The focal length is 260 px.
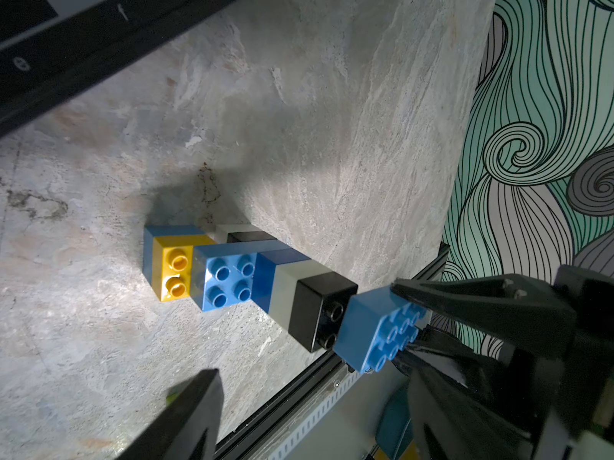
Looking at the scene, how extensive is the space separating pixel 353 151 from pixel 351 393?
412 millimetres

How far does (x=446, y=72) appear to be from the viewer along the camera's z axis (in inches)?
15.06

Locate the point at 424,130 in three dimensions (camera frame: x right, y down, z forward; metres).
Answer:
(0.177, -0.141, 0.386)

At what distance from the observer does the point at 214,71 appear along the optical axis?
171mm

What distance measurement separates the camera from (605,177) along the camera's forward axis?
445 mm

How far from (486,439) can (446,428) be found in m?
0.01

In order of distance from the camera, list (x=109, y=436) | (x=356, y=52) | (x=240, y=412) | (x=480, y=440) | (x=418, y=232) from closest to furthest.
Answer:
(x=480, y=440)
(x=109, y=436)
(x=356, y=52)
(x=240, y=412)
(x=418, y=232)

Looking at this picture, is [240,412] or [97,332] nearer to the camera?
[97,332]

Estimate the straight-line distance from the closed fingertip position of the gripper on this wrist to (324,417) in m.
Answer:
0.41

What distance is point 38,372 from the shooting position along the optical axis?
15.4 centimetres

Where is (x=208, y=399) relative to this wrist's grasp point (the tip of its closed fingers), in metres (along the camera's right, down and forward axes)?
(-0.035, 0.000, -0.010)

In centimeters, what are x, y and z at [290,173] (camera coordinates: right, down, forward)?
(-1.5, -4.8, 23.7)

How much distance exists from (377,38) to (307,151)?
13.6cm

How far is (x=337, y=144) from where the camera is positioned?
26.9cm

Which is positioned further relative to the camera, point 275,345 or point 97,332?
point 275,345

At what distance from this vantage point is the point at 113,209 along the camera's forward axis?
15.6cm

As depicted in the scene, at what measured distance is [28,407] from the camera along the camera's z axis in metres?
0.15

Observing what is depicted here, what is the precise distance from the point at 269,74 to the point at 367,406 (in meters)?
0.62

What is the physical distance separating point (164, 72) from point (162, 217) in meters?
0.08

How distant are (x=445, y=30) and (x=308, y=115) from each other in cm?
26.9

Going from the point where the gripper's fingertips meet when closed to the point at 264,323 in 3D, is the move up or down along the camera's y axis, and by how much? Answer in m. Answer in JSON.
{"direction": "down", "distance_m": 0.040}

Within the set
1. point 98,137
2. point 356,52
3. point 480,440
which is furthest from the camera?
point 356,52

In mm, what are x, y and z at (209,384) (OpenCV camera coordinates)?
(-32, 48, 86)

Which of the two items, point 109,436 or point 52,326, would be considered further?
point 109,436

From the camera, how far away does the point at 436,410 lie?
73mm

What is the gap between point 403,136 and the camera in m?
0.35

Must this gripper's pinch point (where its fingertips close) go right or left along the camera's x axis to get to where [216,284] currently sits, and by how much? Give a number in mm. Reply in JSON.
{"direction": "left", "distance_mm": 55}
